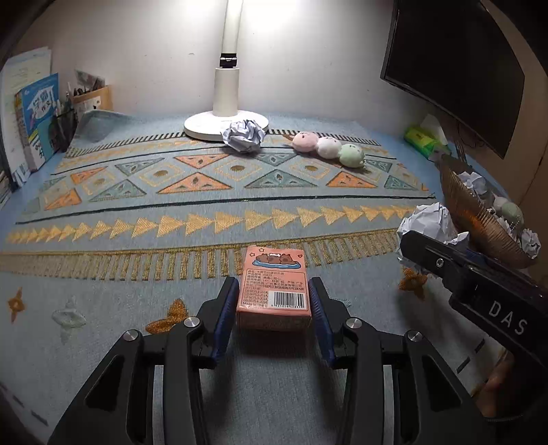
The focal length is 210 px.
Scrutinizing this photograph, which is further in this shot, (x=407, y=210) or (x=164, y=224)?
(x=407, y=210)

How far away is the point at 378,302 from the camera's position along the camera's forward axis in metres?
0.14

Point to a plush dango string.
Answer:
(327, 148)

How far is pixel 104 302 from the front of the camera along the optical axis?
0.375 ft

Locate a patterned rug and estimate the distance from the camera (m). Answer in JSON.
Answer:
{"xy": [206, 205], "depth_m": 0.201}

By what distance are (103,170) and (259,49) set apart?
0.38m

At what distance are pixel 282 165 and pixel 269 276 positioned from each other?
7.64 inches

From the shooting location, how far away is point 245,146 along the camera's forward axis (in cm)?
27.2

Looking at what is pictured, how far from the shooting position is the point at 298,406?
9.0cm

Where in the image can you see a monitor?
[456,65]

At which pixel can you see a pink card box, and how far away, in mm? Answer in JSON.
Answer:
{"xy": [274, 294], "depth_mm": 108}

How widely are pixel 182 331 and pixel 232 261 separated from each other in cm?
9.3

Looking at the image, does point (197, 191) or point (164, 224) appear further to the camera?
point (197, 191)

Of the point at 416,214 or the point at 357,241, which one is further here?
the point at 357,241

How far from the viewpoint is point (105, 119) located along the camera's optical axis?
0.29 metres

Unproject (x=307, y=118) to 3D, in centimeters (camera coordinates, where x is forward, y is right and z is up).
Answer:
(45.1, 8.6, 26.2)

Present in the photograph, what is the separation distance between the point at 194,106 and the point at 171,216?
34.2cm

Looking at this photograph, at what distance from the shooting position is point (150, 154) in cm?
26.7

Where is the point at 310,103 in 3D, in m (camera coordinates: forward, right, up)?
(0.437, 0.094, 0.299)

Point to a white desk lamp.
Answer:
(226, 123)

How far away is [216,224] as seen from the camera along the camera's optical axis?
0.18 meters

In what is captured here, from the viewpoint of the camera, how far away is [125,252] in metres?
0.15

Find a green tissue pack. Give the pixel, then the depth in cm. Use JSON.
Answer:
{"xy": [425, 140], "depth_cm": 44.6}
